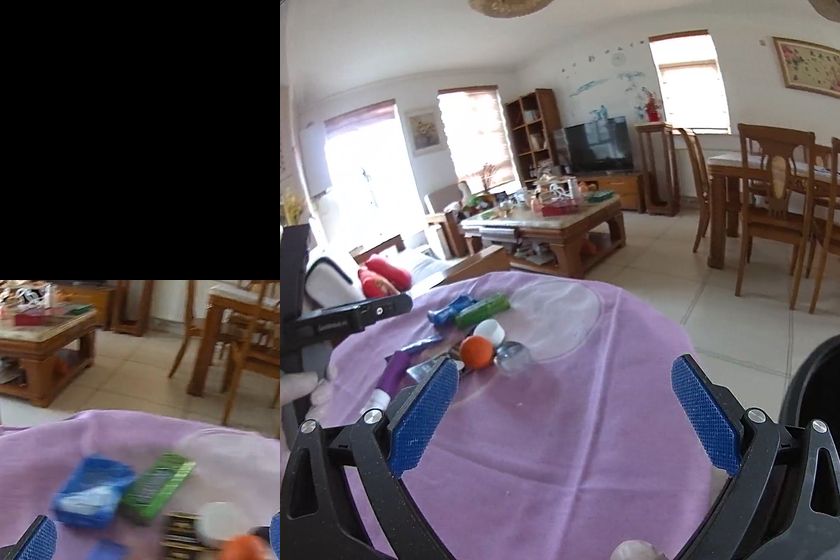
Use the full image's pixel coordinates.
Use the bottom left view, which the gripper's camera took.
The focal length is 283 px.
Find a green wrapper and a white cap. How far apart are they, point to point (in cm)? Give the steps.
Green wrapper: pixel (158, 486), depth ≈ 24.2 cm
White cap: pixel (222, 521), depth ≈ 21.8 cm
Gap in the image plane ≈ 5.7 cm
Depth gap = 24.2 - 21.8 = 2.4 cm
Distance = sqrt(gap in the image plane^2 + depth gap^2) = sqrt(5.7^2 + 2.4^2) = 6.2 cm
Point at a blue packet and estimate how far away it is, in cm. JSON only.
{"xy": [92, 496], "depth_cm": 21.6}
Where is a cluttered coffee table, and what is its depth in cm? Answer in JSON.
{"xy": [5, 336], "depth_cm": 134.8}
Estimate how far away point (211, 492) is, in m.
0.27
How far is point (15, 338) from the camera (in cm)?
134.4
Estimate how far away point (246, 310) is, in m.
1.57
